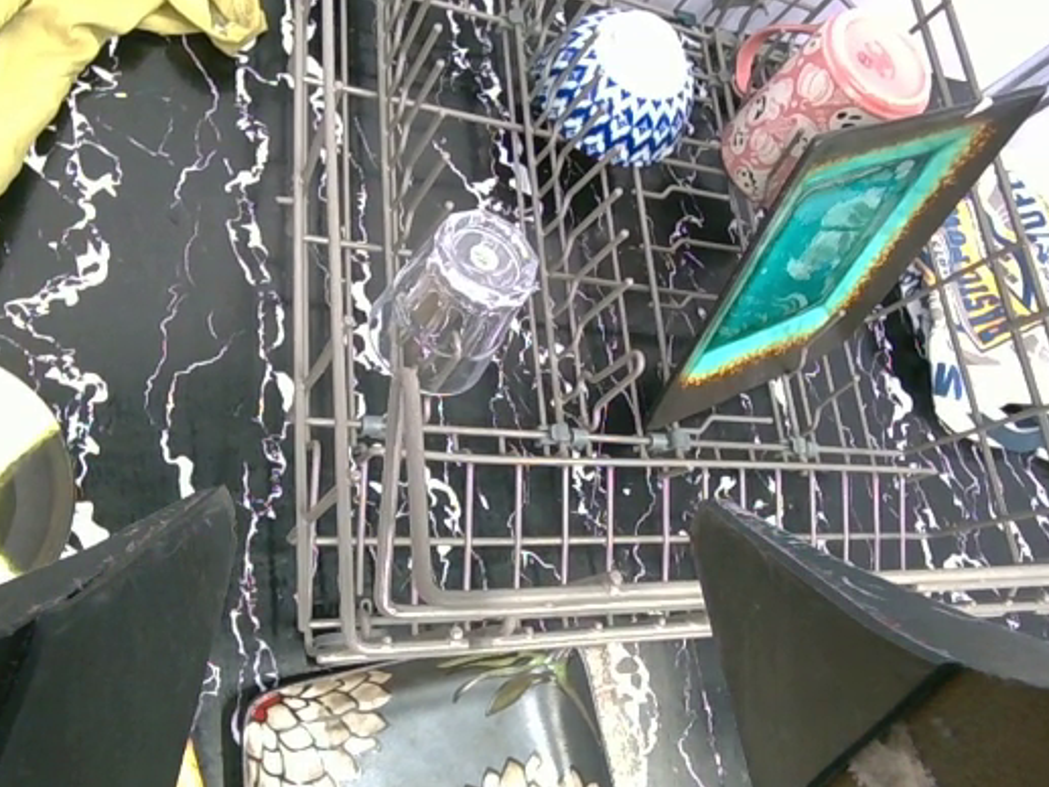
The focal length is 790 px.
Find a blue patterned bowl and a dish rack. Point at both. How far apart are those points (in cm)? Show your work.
Blue patterned bowl: pixel (634, 112), depth ≈ 52.0 cm
Dish rack: pixel (508, 516), depth ≈ 48.2 cm
Offset across the image ≈ 27.4 cm
Depth offset = 52.0 − 48.2 = 3.8 cm
Straight-line distance = √(offset across the image² + depth offset²) = √(27.4² + 3.8²) = 27.7 cm
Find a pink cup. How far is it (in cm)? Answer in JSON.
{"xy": [855, 76], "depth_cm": 49.4}
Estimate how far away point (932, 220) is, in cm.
49.7
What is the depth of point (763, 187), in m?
0.58
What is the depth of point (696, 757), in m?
0.48
